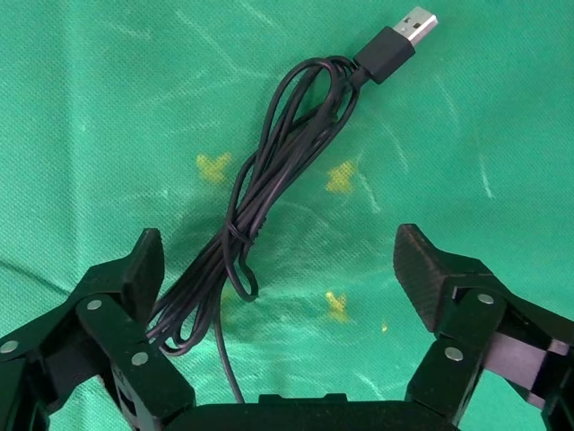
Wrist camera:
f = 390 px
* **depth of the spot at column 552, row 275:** 21.3 centimeters
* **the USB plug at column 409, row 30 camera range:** 16.2 centimeters
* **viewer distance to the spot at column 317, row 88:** 16.7 centimeters
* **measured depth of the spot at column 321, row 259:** 18.1 centimeters
